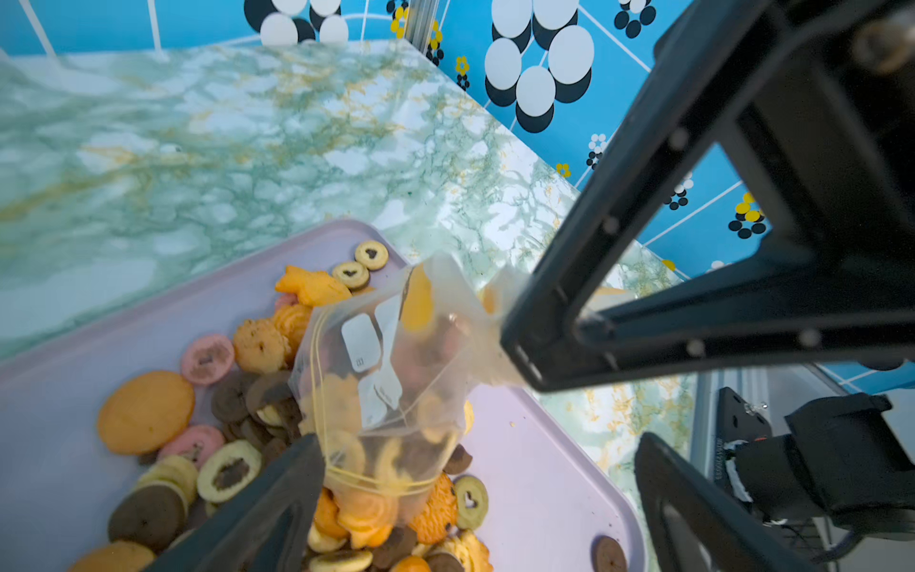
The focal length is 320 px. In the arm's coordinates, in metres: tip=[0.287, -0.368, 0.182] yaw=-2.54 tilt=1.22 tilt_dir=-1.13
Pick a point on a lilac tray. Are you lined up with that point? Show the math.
Lilac tray: at (557, 503)
Where the gripper would land if lowered vertically: (388, 505)
Offset right in the image ≈ 0.143 m
Offset up in the image ≈ 0.011 m
Image right, in the arm's axes = (cos(yaw), sin(yaw)) = (cos(-2.54), sin(-2.54)) = (-0.824, -0.566)
Image up, in the arm's axes = (-sin(yaw), cos(yaw)) = (0.566, -0.824)
Move = offset right × image right + offset up × image up = 0.143 × (-0.824, -0.566) + 0.011 × (0.566, -0.824) = (-0.112, -0.090) m
Target = tip + move = (0.287, -0.368) + (-0.112, -0.090) = (0.175, -0.458) m
Length of the move = √((-0.112)² + (-0.090)²) = 0.144 m
Lined up (within 0.02 m)? 0.144 ≥ 0.02, so no
